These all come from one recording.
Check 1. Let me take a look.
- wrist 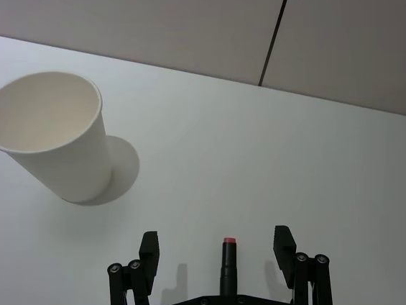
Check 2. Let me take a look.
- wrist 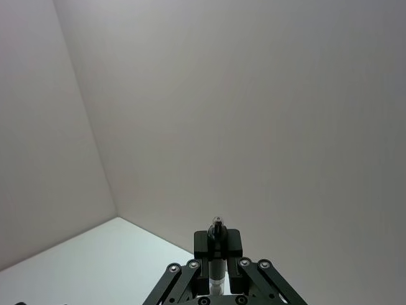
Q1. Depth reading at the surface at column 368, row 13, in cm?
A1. 27

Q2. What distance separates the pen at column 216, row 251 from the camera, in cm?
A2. 15

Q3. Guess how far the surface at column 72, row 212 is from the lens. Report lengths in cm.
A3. 91

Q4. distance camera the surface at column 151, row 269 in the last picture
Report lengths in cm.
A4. 65

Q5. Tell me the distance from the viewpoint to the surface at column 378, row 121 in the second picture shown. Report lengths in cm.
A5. 29

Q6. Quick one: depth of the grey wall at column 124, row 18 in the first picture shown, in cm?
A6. 37

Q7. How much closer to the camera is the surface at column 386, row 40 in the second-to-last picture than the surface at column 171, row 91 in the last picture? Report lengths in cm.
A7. 24

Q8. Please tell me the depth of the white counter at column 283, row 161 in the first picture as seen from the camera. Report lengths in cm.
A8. 35

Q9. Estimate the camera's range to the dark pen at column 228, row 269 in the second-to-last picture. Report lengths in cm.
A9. 27

